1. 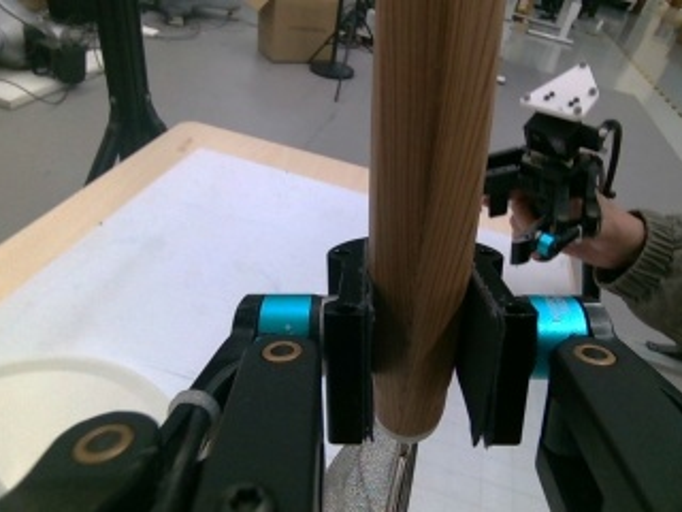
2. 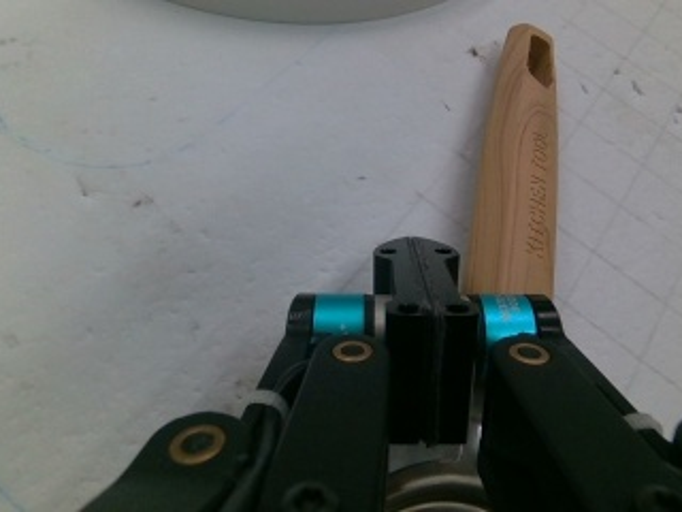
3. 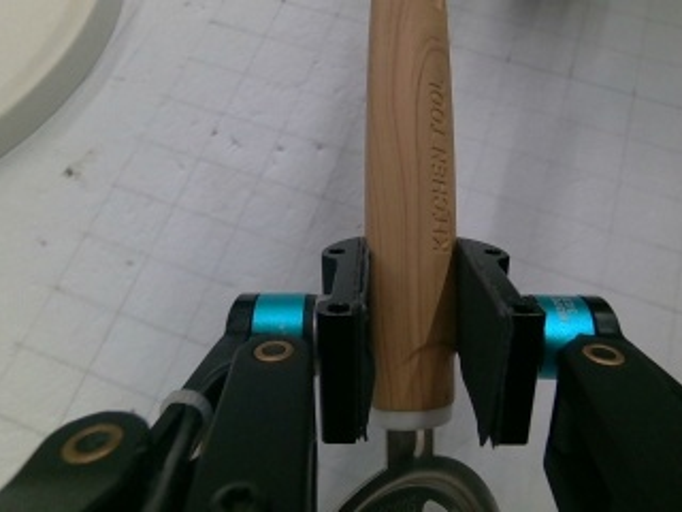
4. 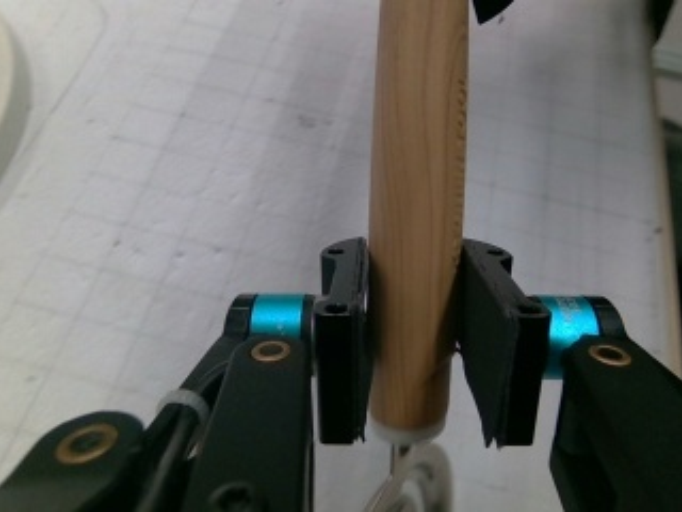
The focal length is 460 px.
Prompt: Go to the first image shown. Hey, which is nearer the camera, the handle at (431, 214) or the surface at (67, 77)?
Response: the handle at (431, 214)

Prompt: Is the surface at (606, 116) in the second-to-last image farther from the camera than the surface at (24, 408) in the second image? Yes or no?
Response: yes

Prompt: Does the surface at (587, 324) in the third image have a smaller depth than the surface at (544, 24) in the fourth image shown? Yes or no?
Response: yes

